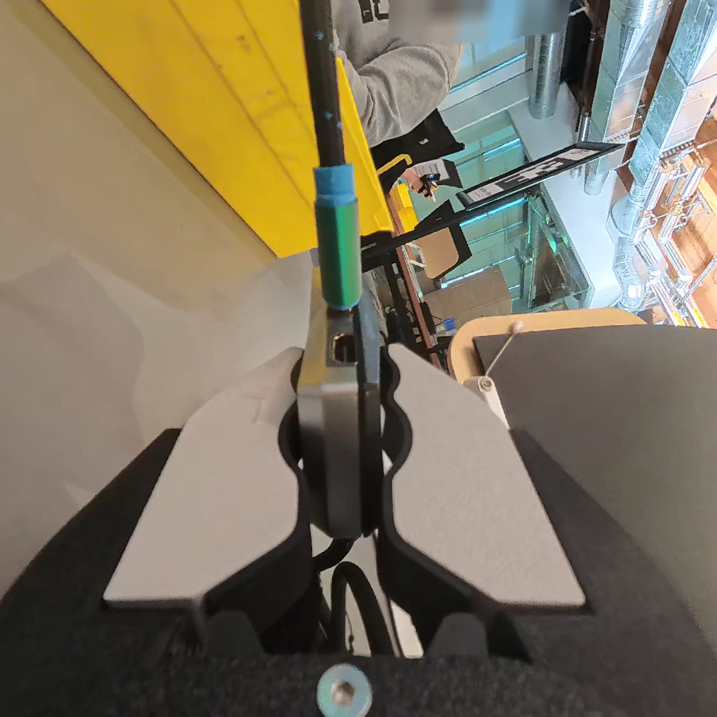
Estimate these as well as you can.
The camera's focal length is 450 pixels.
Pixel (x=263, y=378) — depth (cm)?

10.8 centimetres.

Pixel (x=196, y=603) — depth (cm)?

5.9 centimetres.

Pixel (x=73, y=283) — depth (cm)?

16.3 centimetres.

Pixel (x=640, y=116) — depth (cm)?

468.5 centimetres.

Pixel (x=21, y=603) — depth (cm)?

5.8 centimetres.

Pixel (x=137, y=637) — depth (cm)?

5.5 centimetres.

